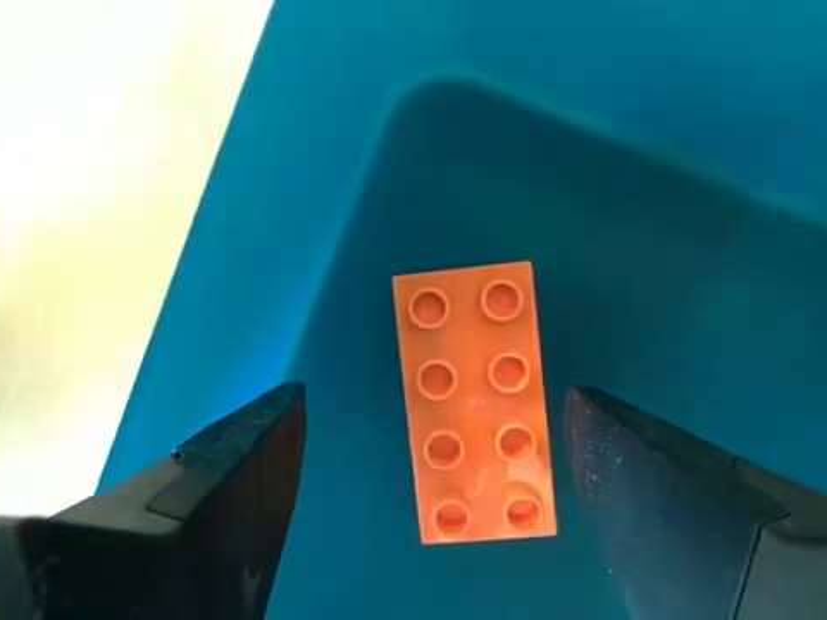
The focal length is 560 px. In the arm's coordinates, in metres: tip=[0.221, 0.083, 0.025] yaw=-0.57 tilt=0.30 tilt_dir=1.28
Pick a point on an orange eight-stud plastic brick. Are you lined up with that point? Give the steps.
Orange eight-stud plastic brick: pixel (476, 400)
Going straight down, the gripper lands at: (446, 403)
Gap right in the picture ≈ 0.005 m
Gap up in the picture ≈ 0.001 m
Picture right, in the arm's axes = (cos(yaw), sin(yaw)) = (cos(-0.57), sin(-0.57)) = (0.842, -0.540)
Picture up, in the arm's axes = (-sin(yaw), cos(yaw)) = (0.540, 0.842)
Move = gap right × picture right + gap up × picture up = 0.005 × (0.842, -0.540) + 0.001 × (0.540, 0.842) = (0.005, -0.002) m
Goal = tip + move = (0.221, 0.083) + (0.005, -0.002) = (0.226, 0.081) m
Length of the move = √(0.005² + (-0.002)²) = 0.005 m
Lined up (within 0.02 m)? 0.005 < 0.02, so yes
